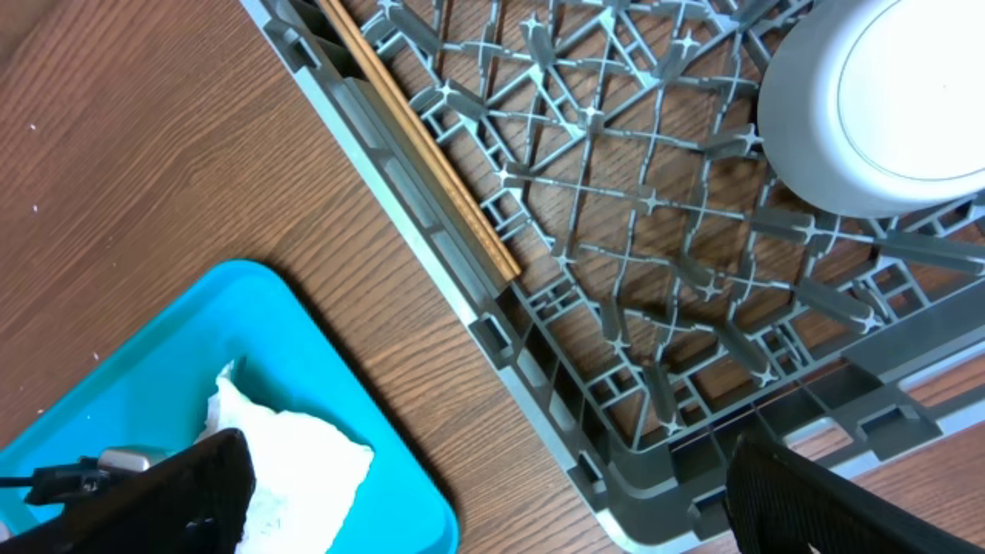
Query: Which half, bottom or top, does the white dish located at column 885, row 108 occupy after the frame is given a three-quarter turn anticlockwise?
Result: Bottom.
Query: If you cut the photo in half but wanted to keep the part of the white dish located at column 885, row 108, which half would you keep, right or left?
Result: Right.
